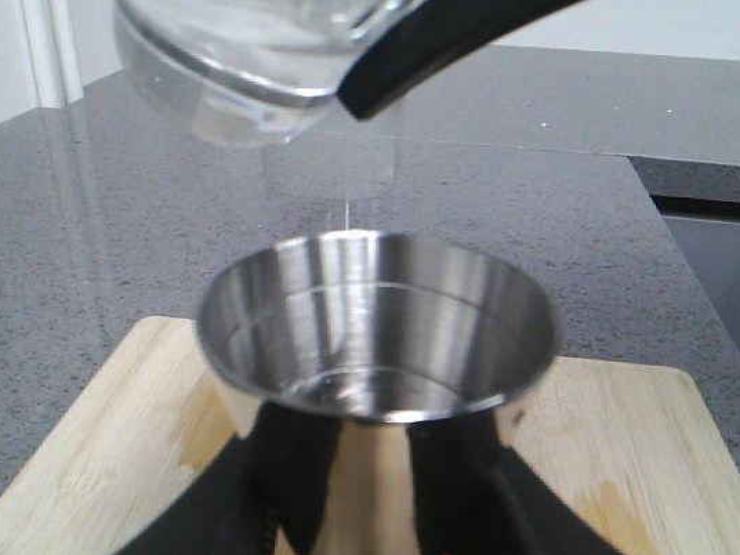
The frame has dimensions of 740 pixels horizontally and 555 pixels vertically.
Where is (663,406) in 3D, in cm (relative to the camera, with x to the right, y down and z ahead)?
(13.3, 5.8, 31.1)

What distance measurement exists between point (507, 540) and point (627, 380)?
10.31 inches

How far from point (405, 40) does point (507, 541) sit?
0.220ft

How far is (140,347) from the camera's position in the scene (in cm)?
33.4

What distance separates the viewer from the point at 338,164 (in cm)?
63.1

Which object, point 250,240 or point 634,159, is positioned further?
point 634,159

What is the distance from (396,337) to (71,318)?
0.322 metres

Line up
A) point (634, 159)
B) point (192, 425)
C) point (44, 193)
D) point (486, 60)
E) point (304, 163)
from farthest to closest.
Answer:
1. point (486, 60)
2. point (634, 159)
3. point (304, 163)
4. point (44, 193)
5. point (192, 425)

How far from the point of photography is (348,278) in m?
0.110

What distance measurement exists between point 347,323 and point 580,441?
20.8cm

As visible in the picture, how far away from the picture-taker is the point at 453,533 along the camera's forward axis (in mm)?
99

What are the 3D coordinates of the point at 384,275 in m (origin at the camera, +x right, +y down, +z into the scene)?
(0.002, 0.000, 0.111)

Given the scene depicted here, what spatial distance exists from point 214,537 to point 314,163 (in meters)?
0.572

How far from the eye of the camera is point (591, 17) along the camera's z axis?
3.703 ft

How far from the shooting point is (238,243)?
0.479m

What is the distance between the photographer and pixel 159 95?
0.281 feet

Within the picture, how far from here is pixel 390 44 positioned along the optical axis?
91 millimetres

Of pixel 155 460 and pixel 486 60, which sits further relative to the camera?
pixel 486 60

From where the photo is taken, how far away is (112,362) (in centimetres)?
32.3

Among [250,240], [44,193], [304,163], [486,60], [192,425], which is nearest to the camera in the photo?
[192,425]

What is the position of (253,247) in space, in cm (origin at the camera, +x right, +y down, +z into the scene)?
(-8.1, -2.1, 47.4)

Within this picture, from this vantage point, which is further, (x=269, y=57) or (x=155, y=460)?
(x=155, y=460)

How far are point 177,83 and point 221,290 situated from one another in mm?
28
